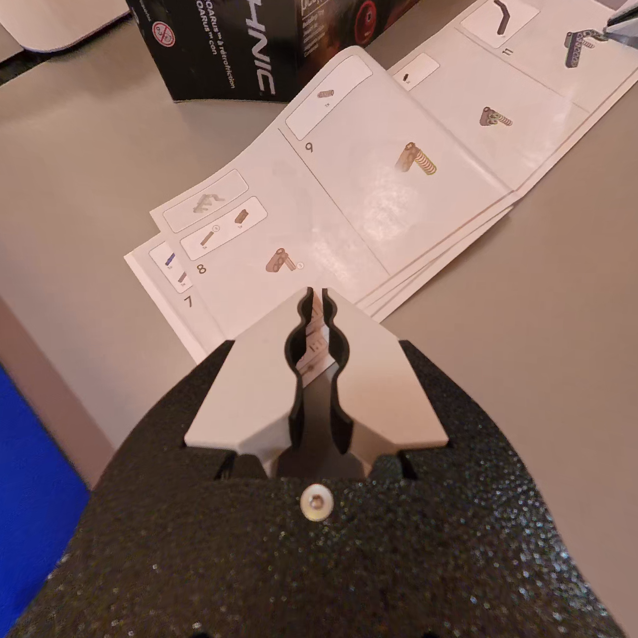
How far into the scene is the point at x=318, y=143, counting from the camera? The depth is 16 centimetres.
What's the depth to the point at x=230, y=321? Close to 15 centimetres.
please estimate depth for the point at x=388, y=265 Maybe 15 centimetres.
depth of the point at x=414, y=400 7 centimetres or so.
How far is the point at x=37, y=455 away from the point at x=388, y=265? It comes to 20 centimetres.
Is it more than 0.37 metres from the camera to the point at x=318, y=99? Nope
